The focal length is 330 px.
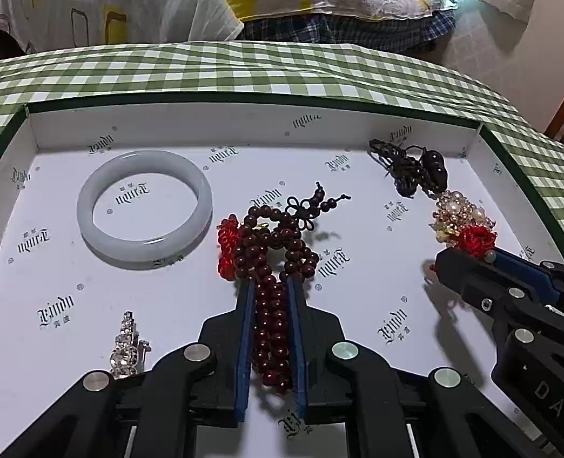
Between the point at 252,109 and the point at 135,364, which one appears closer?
the point at 135,364

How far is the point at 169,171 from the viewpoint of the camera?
0.563 feet

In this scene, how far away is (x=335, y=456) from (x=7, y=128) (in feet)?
0.730

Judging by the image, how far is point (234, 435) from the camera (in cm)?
10.3

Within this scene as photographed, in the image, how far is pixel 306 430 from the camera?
0.357 feet

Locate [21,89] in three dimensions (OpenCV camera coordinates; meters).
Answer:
(-0.228, -0.117, 0.203)

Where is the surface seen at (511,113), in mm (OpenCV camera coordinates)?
(373, -177, 416)

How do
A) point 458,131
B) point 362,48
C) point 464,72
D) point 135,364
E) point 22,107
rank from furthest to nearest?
1. point 464,72
2. point 362,48
3. point 458,131
4. point 22,107
5. point 135,364

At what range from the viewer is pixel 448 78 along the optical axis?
41.1cm

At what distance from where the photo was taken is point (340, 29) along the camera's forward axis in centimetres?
58.9

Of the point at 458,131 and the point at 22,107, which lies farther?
the point at 458,131

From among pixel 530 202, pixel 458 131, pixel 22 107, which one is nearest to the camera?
pixel 22 107

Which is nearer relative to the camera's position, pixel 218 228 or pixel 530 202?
pixel 218 228

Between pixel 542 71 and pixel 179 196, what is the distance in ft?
5.705

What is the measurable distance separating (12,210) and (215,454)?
0.515 ft

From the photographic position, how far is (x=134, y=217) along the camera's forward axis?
0.152 metres

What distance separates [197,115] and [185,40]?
280 mm

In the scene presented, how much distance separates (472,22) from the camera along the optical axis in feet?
3.835

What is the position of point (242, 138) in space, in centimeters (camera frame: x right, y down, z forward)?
(-2.4, -5.5, 19.6)

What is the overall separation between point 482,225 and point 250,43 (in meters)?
0.314

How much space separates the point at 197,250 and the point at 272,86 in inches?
6.27

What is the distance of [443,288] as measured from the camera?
160 mm

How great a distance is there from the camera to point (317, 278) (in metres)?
0.152
